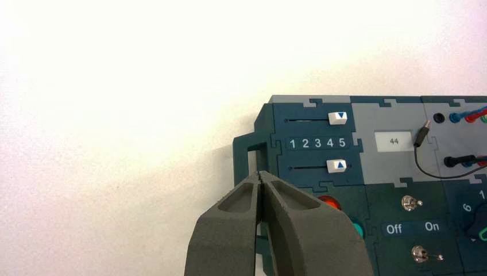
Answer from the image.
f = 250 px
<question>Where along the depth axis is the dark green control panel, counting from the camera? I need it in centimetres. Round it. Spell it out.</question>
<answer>twenty-nine centimetres</answer>
